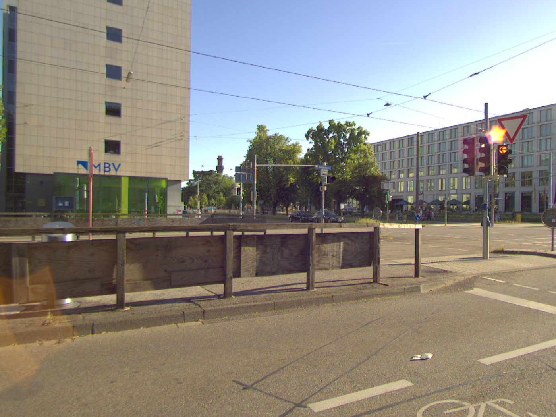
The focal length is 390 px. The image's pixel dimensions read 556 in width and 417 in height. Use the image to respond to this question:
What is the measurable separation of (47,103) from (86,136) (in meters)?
3.78

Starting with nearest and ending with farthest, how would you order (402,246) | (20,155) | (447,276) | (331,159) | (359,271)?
(447,276), (359,271), (402,246), (20,155), (331,159)

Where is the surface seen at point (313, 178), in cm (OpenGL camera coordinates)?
(640, 508, -6912)

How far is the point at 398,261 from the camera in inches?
384

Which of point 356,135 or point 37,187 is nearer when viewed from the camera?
point 37,187

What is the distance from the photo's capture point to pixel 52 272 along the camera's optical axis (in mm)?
4938

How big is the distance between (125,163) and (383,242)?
28.8 metres

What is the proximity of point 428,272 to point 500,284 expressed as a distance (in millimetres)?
1390

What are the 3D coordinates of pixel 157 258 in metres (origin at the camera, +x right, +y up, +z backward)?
(-1.61, -0.65, -5.44)

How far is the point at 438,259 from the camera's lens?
1031 cm

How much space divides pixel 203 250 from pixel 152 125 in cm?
3547

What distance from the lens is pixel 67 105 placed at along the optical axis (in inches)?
1397

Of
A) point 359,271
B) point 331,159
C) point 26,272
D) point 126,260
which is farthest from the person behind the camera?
point 331,159

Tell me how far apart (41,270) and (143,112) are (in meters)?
36.0

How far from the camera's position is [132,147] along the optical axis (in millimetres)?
37747

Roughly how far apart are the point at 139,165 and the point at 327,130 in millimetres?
37988

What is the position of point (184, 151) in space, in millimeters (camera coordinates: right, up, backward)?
(-9243, 5420, -39857)

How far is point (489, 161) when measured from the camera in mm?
11096

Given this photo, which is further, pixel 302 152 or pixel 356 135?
pixel 302 152

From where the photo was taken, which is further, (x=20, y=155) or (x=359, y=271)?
(x=20, y=155)

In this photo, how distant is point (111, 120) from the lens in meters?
37.0

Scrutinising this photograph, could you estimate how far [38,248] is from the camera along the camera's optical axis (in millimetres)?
4872

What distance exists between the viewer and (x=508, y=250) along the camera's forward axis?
492 inches
